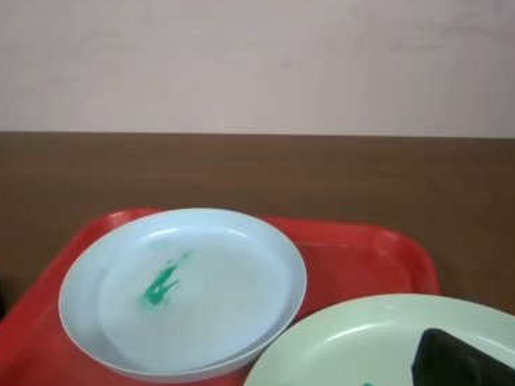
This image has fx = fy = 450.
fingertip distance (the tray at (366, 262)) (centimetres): 31
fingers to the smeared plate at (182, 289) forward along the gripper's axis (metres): 0.22
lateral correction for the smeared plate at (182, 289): left
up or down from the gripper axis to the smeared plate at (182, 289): down
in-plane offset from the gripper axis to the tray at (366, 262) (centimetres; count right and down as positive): [14, 14]
